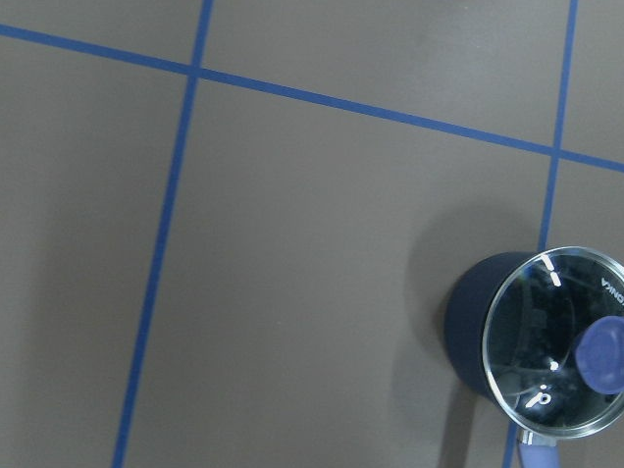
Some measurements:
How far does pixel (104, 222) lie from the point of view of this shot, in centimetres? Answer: The camera is 42.7 cm from pixel (104, 222).
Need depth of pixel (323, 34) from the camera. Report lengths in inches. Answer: 18.4 in or so.
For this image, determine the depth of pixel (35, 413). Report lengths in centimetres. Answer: Estimated at 41.4 cm.
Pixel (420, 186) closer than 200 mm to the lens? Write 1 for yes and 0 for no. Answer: 0
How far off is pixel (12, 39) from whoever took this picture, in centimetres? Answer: I'd estimate 41.6 cm.
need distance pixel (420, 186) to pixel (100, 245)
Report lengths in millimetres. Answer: Close to 324 mm.
